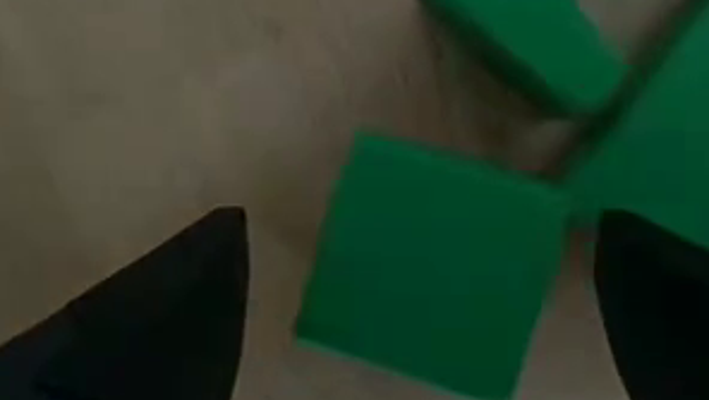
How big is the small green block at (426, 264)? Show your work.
Actual span ≈ 3.0 cm
Edge pixels: (322, 232), (542, 300)
Span in the image = √((542 - 322)² + (300 - 232)²) = 230 px
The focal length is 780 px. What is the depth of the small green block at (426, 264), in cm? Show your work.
Distance from the camera = focal length × actual span / span in the image = 780 × 3.0 / 230 = 10.2 cm
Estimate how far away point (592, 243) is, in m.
0.13
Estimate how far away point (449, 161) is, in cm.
10.3
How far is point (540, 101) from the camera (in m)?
0.12
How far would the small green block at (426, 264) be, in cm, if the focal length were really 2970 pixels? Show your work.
Distance from the camera = focal length × actual span / span in the image = 2970 × 3.0 / 230 = 38.7 cm
